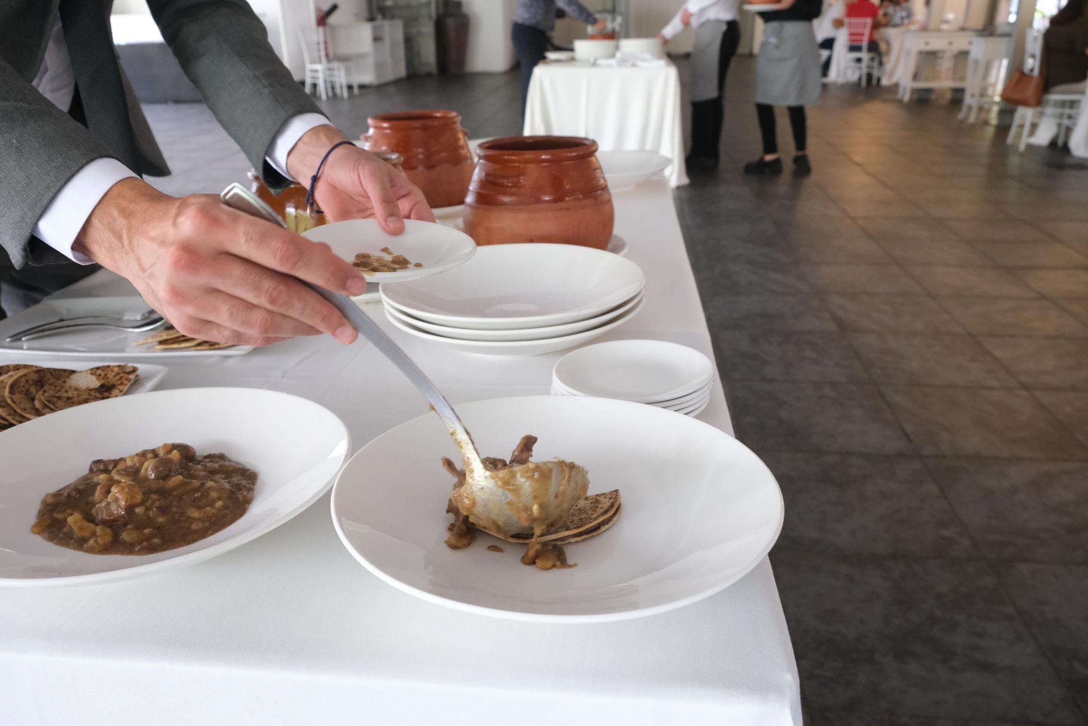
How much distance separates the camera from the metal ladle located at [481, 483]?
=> It's about 74.3 centimetres away.
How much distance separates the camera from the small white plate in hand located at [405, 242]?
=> It's about 102.8 centimetres away.
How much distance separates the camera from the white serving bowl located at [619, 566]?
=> It's about 72.0 centimetres away.
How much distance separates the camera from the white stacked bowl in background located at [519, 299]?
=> It's about 113.8 centimetres away.
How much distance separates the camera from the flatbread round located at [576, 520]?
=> It's about 75.6 centimetres away.
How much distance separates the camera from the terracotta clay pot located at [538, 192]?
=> It's about 119.8 centimetres away.
